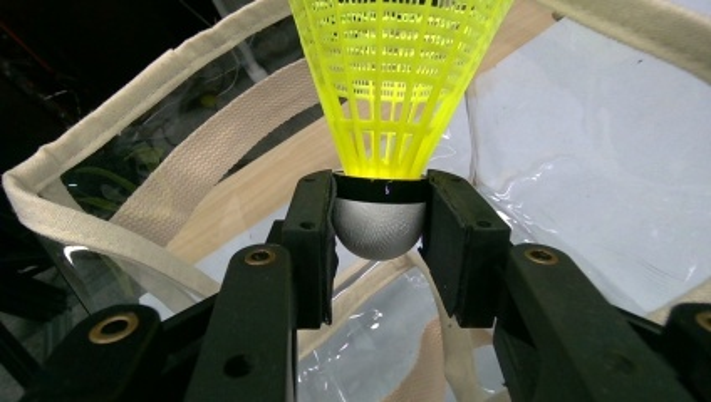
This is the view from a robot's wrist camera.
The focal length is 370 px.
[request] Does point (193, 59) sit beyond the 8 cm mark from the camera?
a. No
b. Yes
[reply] b.
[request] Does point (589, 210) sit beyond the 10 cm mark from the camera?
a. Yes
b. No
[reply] a.
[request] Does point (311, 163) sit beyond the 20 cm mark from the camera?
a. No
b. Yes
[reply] b.
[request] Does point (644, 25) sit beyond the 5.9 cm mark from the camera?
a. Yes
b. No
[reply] a.
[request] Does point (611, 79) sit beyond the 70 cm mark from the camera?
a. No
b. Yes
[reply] a.
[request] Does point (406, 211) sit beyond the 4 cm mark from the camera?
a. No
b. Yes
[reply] b.
